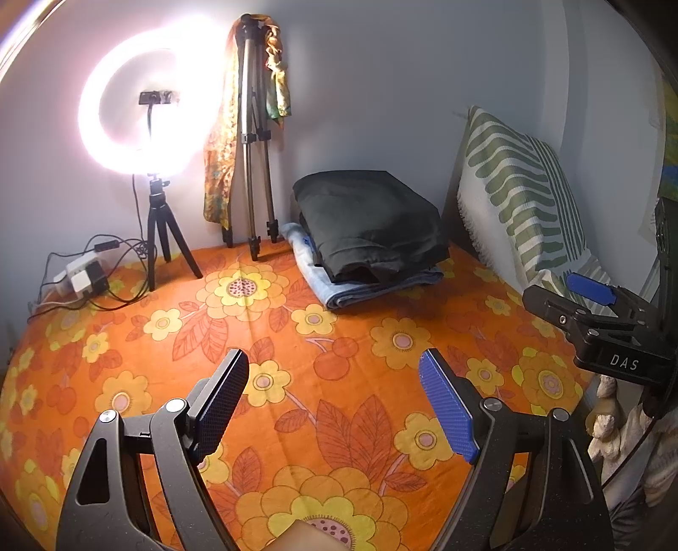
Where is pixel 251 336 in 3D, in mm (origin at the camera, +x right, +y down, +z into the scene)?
(-113, 80, 341)

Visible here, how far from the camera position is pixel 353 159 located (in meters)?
0.544

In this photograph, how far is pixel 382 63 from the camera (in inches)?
16.28

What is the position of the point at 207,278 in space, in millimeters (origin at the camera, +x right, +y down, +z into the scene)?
(-233, 0, 438)

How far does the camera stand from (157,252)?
0.479 meters

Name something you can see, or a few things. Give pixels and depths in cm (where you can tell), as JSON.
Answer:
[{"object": "folded light-blue garment", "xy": [365, 290], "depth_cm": 40.1}, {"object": "orange flowered cover", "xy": [297, 339], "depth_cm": 34.5}, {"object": "taller tripod", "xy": [248, 127], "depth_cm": 36.5}, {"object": "lit ring lamp", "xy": [144, 102]}]

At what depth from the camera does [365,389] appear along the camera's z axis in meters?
0.286

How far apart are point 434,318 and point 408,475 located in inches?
10.06

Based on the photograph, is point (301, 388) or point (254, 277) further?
point (254, 277)

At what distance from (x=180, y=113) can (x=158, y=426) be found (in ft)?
1.640

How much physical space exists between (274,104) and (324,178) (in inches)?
7.17

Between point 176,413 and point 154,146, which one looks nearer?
point 176,413

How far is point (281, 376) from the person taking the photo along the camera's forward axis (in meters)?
0.293

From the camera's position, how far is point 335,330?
0.365 meters

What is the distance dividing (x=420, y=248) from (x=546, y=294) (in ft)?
0.992

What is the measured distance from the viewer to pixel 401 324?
382 mm

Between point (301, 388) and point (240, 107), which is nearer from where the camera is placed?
point (301, 388)

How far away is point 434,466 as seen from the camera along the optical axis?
0.203 m
